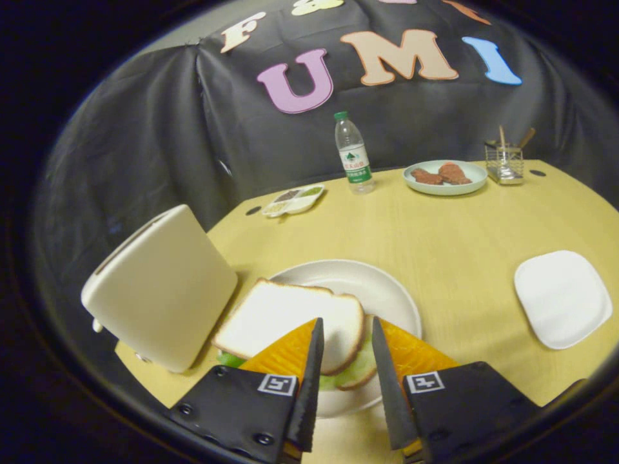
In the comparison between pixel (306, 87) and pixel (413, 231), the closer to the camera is pixel (413, 231).
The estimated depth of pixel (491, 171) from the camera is 0.37 m.
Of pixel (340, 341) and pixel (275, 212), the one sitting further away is pixel (275, 212).
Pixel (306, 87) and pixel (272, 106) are 0.18 m apart.
